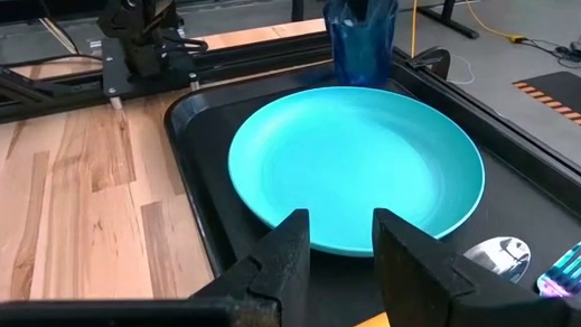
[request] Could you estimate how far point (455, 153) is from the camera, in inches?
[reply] ~15.0in
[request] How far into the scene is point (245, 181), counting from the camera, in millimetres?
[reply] ~353mm
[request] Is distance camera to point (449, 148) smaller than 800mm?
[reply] yes
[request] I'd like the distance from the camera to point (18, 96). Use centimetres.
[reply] ~47.2cm
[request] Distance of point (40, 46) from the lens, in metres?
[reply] ~2.594m
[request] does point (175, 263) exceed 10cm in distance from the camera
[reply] yes
